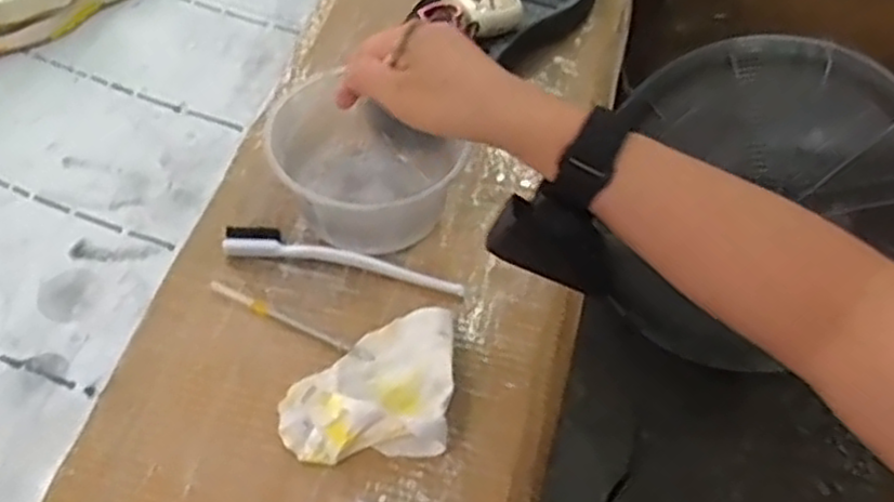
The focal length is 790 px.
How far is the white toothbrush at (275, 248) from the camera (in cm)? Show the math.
Opposite edges: (221, 243), (463, 286)
Physical span parallel to the image plane ≈ 17.2 cm
Span in pixels = √((463 − 221)² + (286 − 243)²) = 246 px
Depth = focal length × physical span / span in pixels = 790 × 17.2 / 246 = 55.2 cm
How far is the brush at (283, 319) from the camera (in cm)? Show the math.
Opposite edges: (210, 283), (370, 360)
Physical span parallel to the image plane ≈ 11.7 cm
Span in pixels = √((370 − 210)² + (360 − 283)²) = 178 px
Depth = focal length × physical span / span in pixels = 790 × 11.7 / 178 = 51.9 cm
